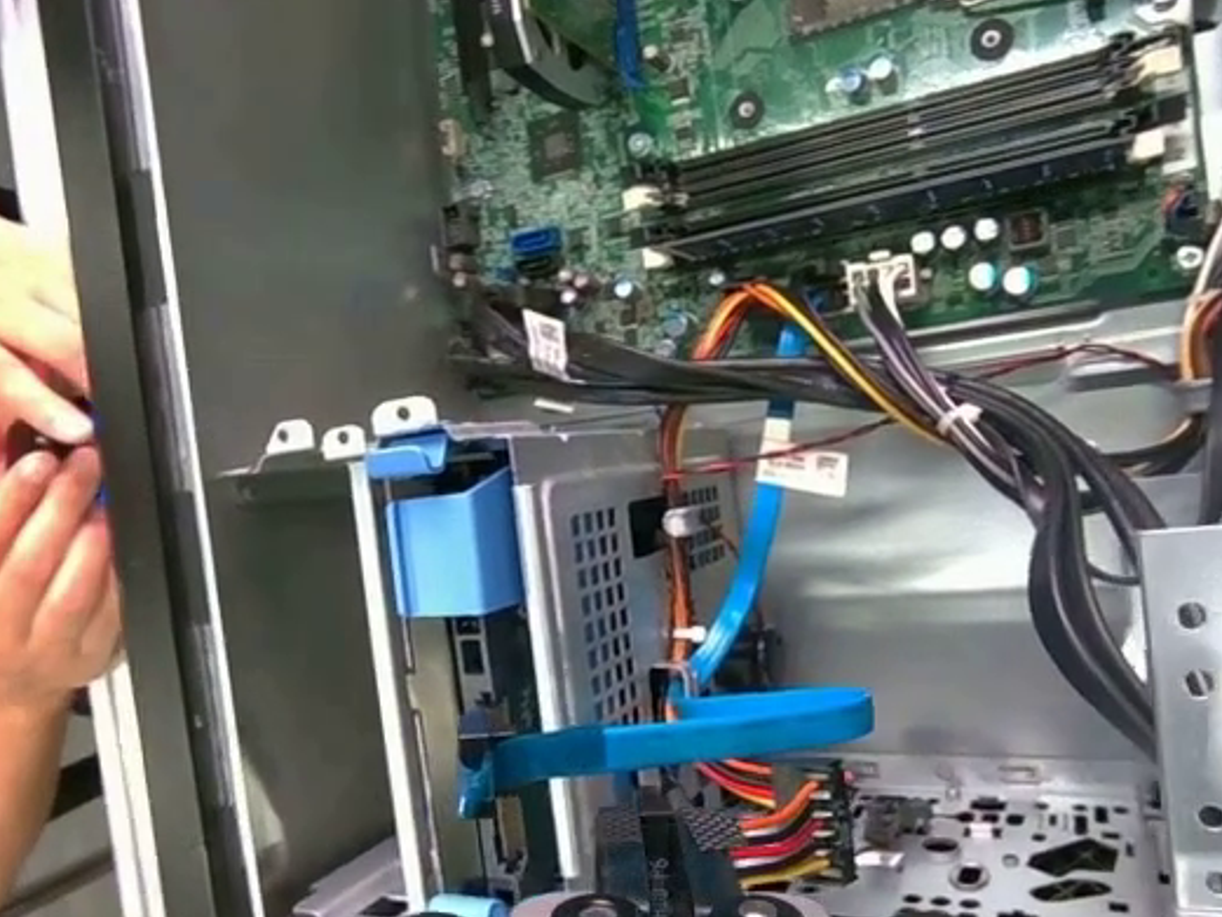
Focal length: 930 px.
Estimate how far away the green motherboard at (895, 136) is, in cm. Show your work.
True span ≈ 24.7 cm
Edges: (444, 136), (1195, 136)
Apparent span = 1195 - 444 = 751 px
Depth = focal length × true span / apparent span = 930 × 24.7 / 751 = 30.6 cm
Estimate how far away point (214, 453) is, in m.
0.23
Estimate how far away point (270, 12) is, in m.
0.27
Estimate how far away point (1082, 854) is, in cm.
25.1
